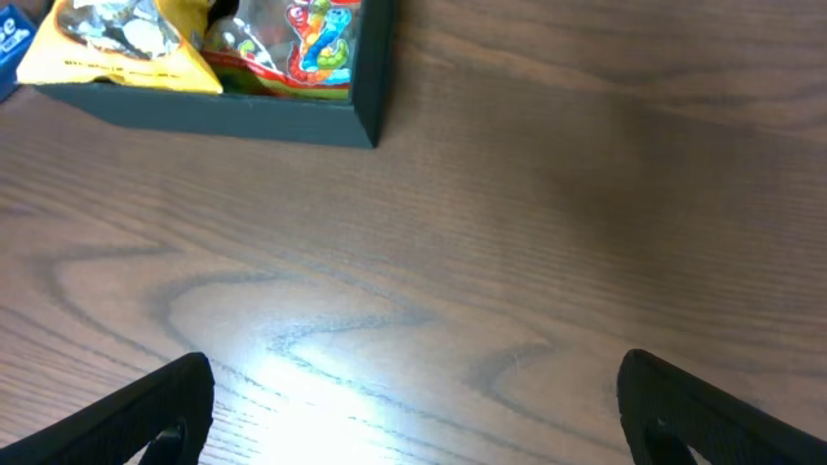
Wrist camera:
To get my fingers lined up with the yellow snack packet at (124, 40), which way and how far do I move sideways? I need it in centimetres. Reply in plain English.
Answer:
Should be 16.7 centimetres left.
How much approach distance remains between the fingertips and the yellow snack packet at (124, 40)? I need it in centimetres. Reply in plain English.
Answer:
Estimated 19.2 centimetres.
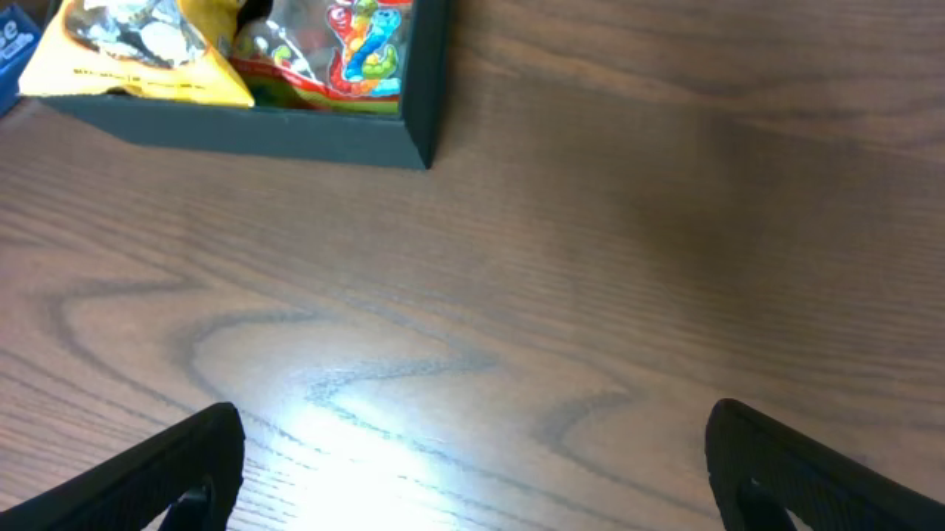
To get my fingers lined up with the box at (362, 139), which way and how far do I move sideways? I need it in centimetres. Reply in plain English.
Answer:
Should be 5.7 centimetres left.
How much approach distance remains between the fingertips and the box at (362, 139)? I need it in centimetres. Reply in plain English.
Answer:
Estimated 18.7 centimetres.
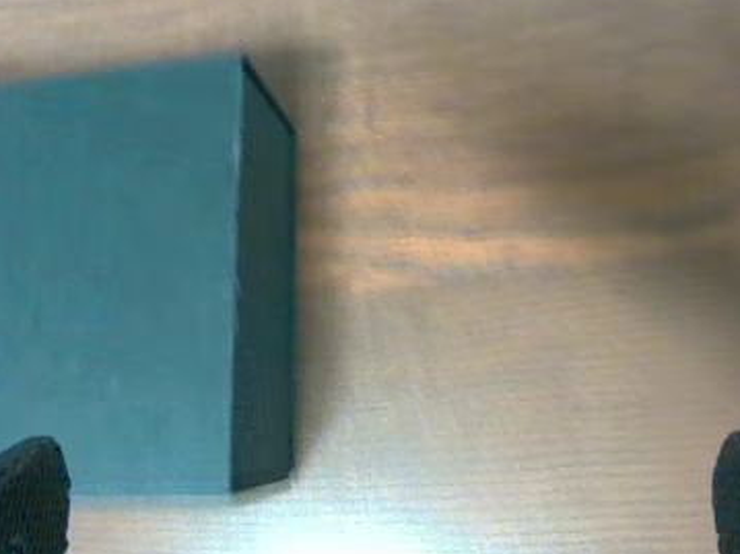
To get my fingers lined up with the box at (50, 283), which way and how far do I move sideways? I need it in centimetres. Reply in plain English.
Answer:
Should be 13.5 centimetres left.
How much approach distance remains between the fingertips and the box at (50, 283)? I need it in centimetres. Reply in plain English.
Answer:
Estimated 16.7 centimetres.
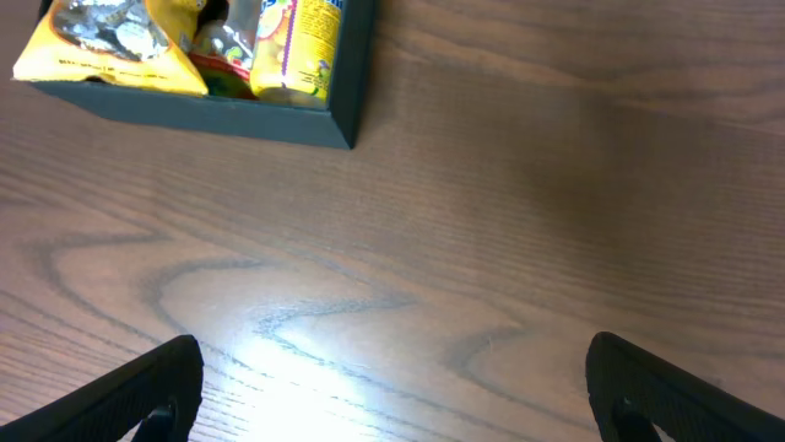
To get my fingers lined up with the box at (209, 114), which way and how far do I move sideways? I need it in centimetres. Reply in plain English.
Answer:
Should be 12.0 centimetres left.
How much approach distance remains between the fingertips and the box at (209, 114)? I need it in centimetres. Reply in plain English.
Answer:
Estimated 19.5 centimetres.
